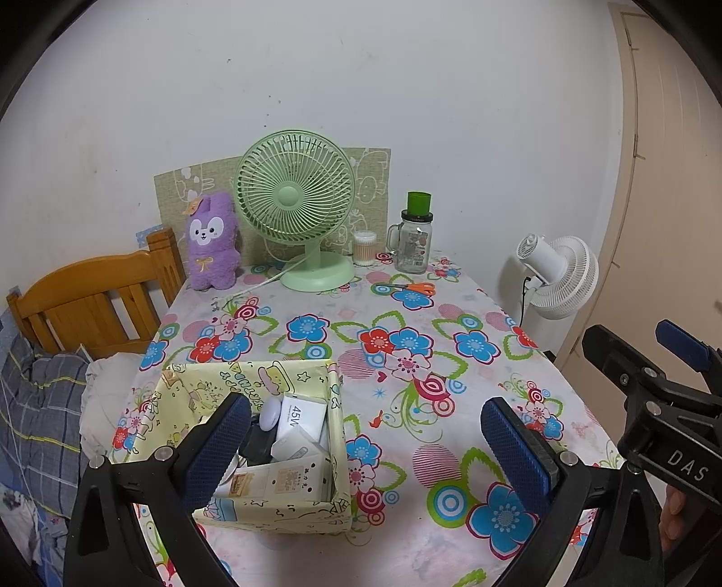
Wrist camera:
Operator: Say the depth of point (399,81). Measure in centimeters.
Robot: It's about 48.6 centimeters away.
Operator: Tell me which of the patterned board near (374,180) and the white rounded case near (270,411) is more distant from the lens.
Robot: I'd go with the patterned board.
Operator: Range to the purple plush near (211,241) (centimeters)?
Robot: 52.7 centimeters.
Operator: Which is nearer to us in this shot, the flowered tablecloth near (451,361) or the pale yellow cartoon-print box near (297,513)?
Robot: Looks like the pale yellow cartoon-print box.
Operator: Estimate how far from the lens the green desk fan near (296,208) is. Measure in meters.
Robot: It's 0.427 meters away.
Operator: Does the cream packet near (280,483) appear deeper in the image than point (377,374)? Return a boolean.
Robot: False
